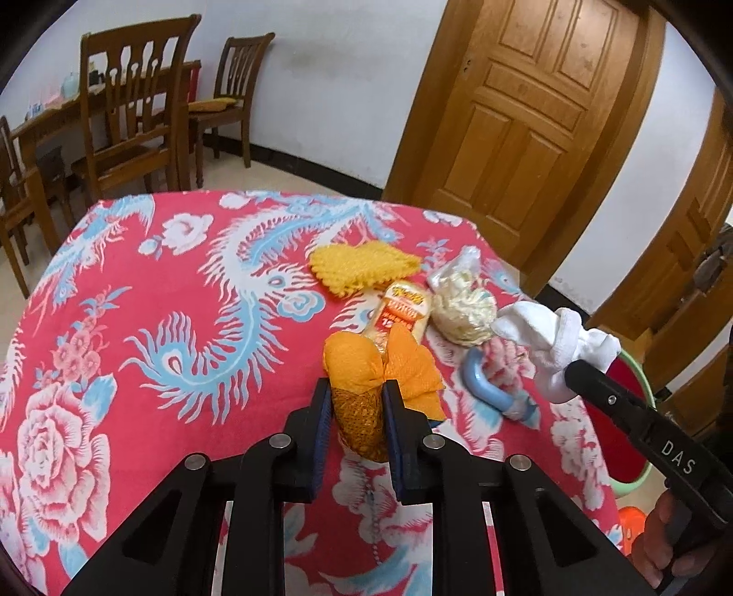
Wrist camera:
The panelled door at [527, 114] sits 94.8 cm from the camera.
The distance from the camera to the orange wad at [367, 366] is 11.8 cm.
Relative to the camera, the surface at [395, 92] sits at a depth of 103.6 cm.
The depth of the surface at [293, 81] is 116.9 cm.
Going straight from the panelled door at [527, 114] to the orange wad at [367, 366] covers 153.3 cm.
